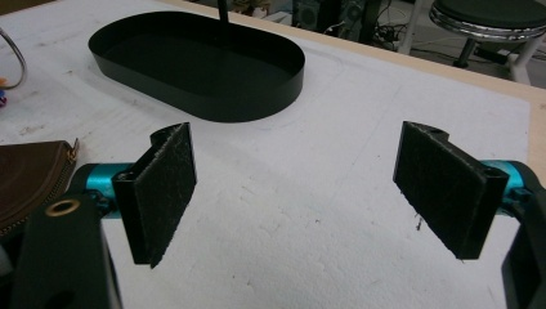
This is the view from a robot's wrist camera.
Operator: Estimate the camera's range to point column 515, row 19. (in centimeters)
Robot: 76.3 centimeters.
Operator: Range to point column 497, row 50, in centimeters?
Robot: 164.5 centimeters.
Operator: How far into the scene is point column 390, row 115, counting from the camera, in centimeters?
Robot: 28.6 centimeters.
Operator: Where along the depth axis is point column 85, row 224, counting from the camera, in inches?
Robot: 2.4 inches.
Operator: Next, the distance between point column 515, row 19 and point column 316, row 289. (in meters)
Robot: 0.982 meters.
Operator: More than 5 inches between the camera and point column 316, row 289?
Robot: Yep.
